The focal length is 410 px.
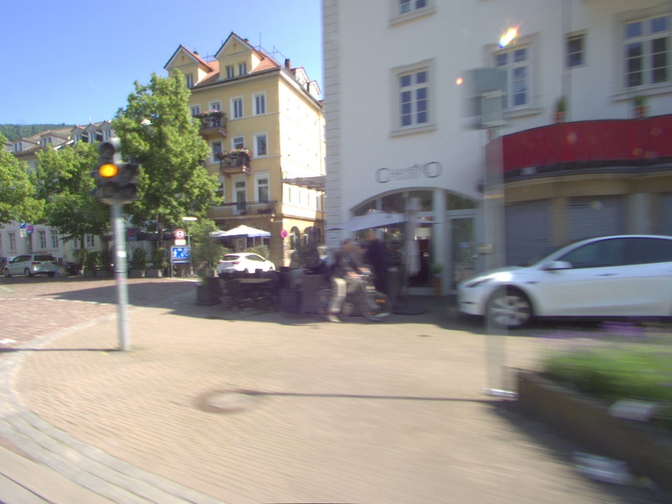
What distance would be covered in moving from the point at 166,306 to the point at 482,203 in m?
9.50

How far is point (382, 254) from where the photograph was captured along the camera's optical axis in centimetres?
938

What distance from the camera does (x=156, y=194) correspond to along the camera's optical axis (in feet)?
81.5

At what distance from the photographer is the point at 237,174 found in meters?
32.7

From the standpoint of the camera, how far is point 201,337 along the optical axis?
757 centimetres

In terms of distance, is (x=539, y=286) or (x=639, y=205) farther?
(x=639, y=205)

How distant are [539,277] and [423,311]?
284cm

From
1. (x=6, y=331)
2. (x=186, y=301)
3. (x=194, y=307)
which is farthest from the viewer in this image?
(x=186, y=301)

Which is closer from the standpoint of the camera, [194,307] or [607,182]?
[607,182]

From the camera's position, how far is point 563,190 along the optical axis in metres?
9.17

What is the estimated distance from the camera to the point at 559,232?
30.2ft

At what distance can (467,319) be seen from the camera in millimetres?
8865

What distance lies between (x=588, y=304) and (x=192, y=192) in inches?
884

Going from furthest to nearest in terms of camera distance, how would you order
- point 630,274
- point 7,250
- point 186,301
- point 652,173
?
1. point 7,250
2. point 186,301
3. point 652,173
4. point 630,274

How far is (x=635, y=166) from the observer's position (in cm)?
902

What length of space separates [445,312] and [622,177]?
4520 mm

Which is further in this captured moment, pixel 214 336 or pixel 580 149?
pixel 580 149

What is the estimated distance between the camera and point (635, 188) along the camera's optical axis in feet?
30.2

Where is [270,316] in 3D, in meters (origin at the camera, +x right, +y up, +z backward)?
(-1.61, -1.52, -9.90)

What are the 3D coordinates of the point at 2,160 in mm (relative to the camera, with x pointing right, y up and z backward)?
(-20235, 5352, -23863)

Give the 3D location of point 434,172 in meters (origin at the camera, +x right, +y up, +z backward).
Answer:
(2.93, 2.29, -12.70)

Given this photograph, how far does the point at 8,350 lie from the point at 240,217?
26149mm

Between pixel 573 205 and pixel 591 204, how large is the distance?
0.38 metres
